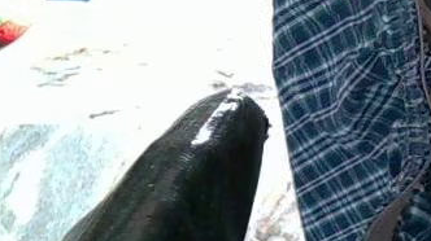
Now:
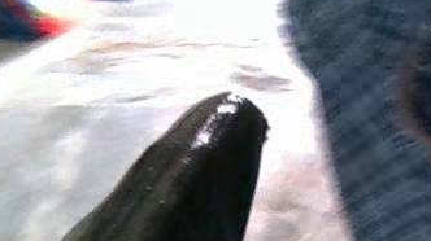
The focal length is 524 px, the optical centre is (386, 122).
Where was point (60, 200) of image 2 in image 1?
[18, 235]
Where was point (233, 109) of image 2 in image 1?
on the gripper
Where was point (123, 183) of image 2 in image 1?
on the gripper
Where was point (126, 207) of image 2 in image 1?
on the gripper
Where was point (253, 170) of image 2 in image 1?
on the gripper
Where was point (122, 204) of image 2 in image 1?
on the gripper
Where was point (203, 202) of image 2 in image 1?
on the gripper
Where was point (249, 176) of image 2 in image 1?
on the gripper
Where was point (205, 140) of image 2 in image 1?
on the gripper
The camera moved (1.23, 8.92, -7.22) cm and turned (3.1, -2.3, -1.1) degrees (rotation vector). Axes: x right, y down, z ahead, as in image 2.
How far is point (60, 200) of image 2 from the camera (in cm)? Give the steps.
Match in image 1: (18, 235)
Lens distortion: too large to triangulate
Estimated depth ≈ 103.7 cm
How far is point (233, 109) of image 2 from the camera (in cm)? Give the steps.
Match in image 1: it moves with the camera, so can't triangulate
Estimated depth ≈ 8.9 cm
